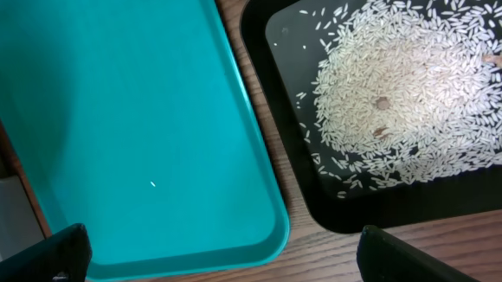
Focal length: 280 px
how far in front of the tool tip is the black tray seen at <466, 194>, along the approach about 0.091 meters
Distance, please: fingertips to the teal tray seen at <102, 57>. about 0.259 meters
Camera view: the black tray seen at <466, 194> left or right of the gripper? right
